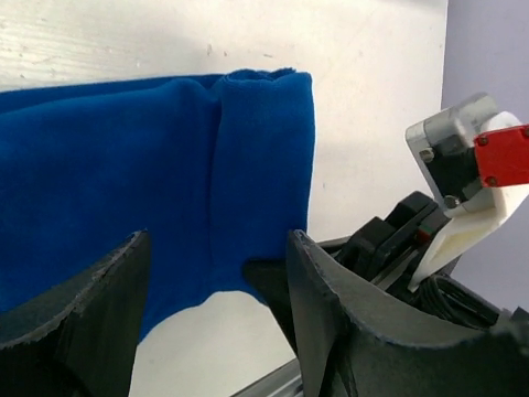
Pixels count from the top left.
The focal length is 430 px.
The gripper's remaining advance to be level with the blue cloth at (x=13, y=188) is 4 cm.
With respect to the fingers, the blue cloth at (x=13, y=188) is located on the left.
